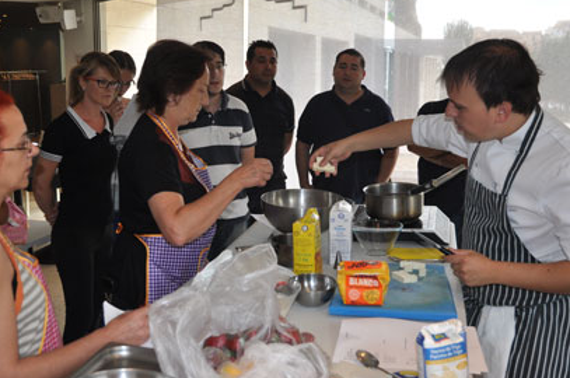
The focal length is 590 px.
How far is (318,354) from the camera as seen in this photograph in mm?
1191

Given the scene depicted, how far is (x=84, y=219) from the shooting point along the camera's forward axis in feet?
8.98

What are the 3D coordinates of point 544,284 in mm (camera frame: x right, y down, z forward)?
(654, 242, 1557)

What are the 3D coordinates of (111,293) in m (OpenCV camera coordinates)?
(-0.59, 0.35, 1.94)

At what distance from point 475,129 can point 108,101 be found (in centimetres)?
184

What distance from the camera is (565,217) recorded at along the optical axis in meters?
1.50

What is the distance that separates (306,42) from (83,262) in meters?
3.00

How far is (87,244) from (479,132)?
74.3 inches

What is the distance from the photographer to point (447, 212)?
10.3 ft

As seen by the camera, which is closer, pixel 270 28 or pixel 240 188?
pixel 240 188

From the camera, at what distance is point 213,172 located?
109 inches

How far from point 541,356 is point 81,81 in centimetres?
226

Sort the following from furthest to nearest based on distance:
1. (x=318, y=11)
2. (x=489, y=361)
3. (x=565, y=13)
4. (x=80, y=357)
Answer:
(x=318, y=11)
(x=565, y=13)
(x=489, y=361)
(x=80, y=357)

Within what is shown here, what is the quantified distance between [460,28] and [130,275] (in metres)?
3.09

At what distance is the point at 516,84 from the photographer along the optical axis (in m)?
1.56

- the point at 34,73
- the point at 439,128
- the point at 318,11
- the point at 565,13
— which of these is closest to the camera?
the point at 439,128

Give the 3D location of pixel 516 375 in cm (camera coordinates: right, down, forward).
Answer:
(63, 51, 169)

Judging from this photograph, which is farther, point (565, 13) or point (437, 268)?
point (565, 13)

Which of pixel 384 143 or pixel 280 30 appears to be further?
pixel 280 30

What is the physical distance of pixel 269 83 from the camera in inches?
151

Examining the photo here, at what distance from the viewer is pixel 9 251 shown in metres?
1.13

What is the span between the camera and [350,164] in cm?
366

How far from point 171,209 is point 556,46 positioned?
117 inches
